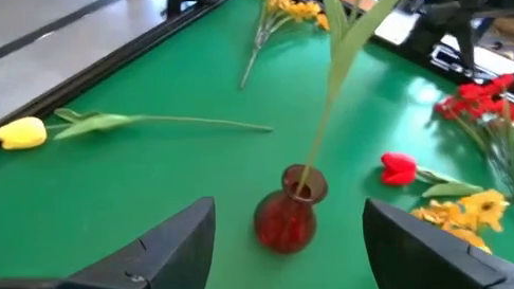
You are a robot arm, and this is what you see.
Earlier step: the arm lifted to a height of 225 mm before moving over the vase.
From where this photo was taken, how far away is the red vase at pixel column 288, row 213 (m)? roughly 0.348 m
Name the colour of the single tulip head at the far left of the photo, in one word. Yellow
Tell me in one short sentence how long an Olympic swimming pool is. An Olympic swimming pool is 50 metres long.
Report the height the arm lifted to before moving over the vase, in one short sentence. The arm lifted to a height of 225 mm.
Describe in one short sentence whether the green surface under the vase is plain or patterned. The green surface is plain, with no printed pattern.
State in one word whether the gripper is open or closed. Open
which way to nudge the arm for the red vase at pixel column 288, row 213, left or right right
